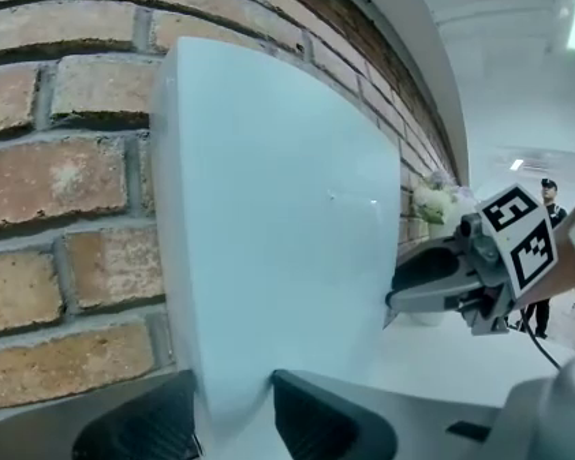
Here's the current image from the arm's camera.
Prompt: How far away from the viewer does the panel at column 275, row 217 sit? Report lengths in inches.
Response: roughly 4.0 inches

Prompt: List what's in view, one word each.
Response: Panel, bricks, grippers, markers, flowers, table, person, cable, lights

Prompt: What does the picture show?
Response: A gripper's jaws are at a white rectangular panel standing against a brick wall, with another gripper bearing black-and-white markers on the right and a person in the background.

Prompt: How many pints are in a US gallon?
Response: Eight pints

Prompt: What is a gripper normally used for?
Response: It is used for grasping and holding objects.

